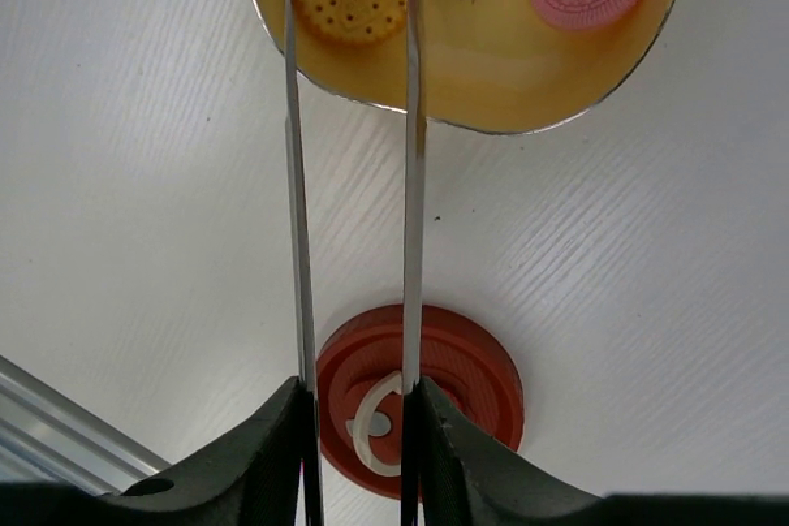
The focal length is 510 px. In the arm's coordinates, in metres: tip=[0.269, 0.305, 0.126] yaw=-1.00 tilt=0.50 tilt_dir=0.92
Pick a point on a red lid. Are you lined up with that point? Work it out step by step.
Red lid: at (466, 361)
Going straight down, the gripper lands at: (403, 266)
Error right in the image ≈ 0.034 m
Error up in the image ≈ -0.043 m
Image right, in the arm's axes = (cos(yaw), sin(yaw)) = (cos(-1.00), sin(-1.00)) = (0.540, -0.841)
Image up, in the arm's axes = (-sin(yaw), cos(yaw)) = (0.841, 0.540)
Move = error right · image right + error up · image up = 0.034 · (0.540, -0.841) + (-0.043) · (0.841, 0.540) = (-0.018, -0.052) m
New position = tip + move = (0.269, 0.305) + (-0.018, -0.052) = (0.251, 0.253) m
Length of the move = √((-0.018)² + (-0.052)²) = 0.055 m
Lined up (within 0.02 m)? 0.055 ≥ 0.02, so no
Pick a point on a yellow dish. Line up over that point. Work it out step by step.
Yellow dish: at (504, 73)
Going straight down, the gripper lands at: (403, 266)
Error right in the image ≈ 0.038 m
Error up in the image ≈ 0.086 m
Image right, in the arm's axes = (cos(yaw), sin(yaw)) = (cos(-1.00), sin(-1.00)) = (0.540, -0.841)
Image up, in the arm's axes = (-sin(yaw), cos(yaw)) = (0.841, 0.540)
Move = error right · image right + error up · image up = 0.038 · (0.540, -0.841) + 0.086 · (0.841, 0.540) = (0.093, 0.014) m
New position = tip + move = (0.269, 0.305) + (0.093, 0.014) = (0.362, 0.319) m
Length of the move = √(0.093² + 0.014²) = 0.094 m
Lined up to begin with (within 0.02 m)? 0.094 ≥ 0.02, so no
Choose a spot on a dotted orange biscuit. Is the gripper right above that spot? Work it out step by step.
Dotted orange biscuit: at (350, 21)
Going straight down, the gripper lands at: (403, 266)
Error right in the image ≈ -0.021 m
Error up in the image ≈ 0.103 m
Image right, in the arm's axes = (cos(yaw), sin(yaw)) = (cos(-1.00), sin(-1.00)) = (0.540, -0.841)
Image up, in the arm's axes = (-sin(yaw), cos(yaw)) = (0.841, 0.540)
Move = error right · image right + error up · image up = -0.021 · (0.540, -0.841) + 0.103 · (0.841, 0.540) = (0.075, 0.073) m
New position = tip + move = (0.269, 0.305) + (0.075, 0.073) = (0.344, 0.378) m
Length of the move = √(0.075² + 0.073²) = 0.105 m
Lined up (within 0.02 m)? 0.105 ≥ 0.02, so no
